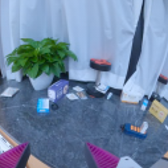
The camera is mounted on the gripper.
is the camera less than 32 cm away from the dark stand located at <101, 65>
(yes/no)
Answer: no
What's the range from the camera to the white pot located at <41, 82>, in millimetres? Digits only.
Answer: 830
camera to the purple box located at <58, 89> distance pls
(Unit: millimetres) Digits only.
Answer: 757
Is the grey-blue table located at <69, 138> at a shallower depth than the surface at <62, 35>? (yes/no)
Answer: yes
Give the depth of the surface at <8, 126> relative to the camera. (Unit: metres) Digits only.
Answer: 0.496
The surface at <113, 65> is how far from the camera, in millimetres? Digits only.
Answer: 876
